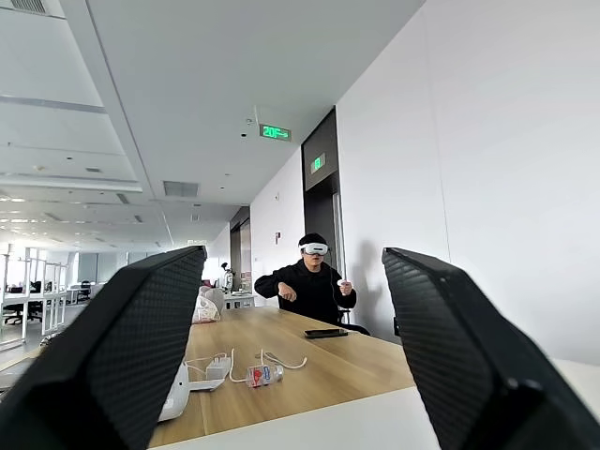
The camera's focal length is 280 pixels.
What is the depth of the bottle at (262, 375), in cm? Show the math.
True size ≈ 7.9 cm
Opposite edges: (247, 375), (282, 375)
Size in pixels = 282 - 247 = 35 px
Distance = focal length * true size / size in pixels = 280 * 7.9 / 35 = 63.2 cm
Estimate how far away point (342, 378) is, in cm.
63.2
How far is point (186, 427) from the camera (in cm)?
44.8
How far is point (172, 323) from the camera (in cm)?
7.7
